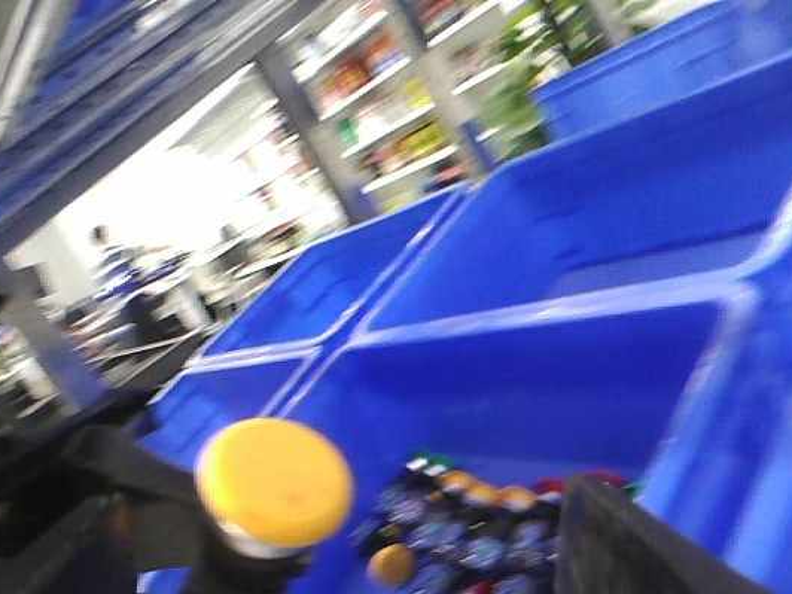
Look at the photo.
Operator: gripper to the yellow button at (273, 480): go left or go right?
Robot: I'd say left.
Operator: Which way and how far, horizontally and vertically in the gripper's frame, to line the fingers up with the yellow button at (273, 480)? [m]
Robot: It's 0.017 metres left and 0.022 metres down.
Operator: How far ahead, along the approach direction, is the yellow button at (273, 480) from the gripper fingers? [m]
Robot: Roughly 0.055 metres.
